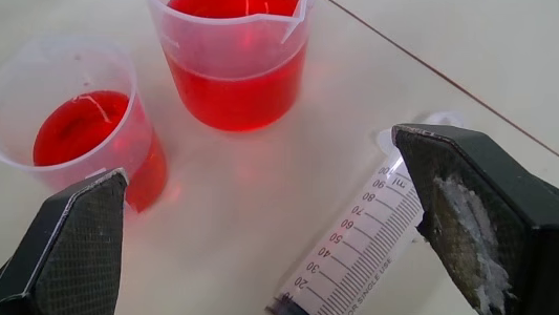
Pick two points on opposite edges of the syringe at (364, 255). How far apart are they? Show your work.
True size: about 3.5 cm
Opposite edges: (329, 231), (386, 270)
Size in the image = sqrt((386 - 329)^2 + (270 - 231)^2) = 69 px
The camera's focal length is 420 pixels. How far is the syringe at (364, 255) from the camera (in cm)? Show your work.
Distance = focal length * true size / size in the image = 420 * 3.5 / 69 = 21.3 cm
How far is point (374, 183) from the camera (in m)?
0.245
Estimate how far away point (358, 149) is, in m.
0.258
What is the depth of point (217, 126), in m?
0.266
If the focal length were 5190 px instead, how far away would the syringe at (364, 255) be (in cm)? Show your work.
Distance = focal length * true size / size in the image = 5190 * 3.5 / 69 = 263.3 cm
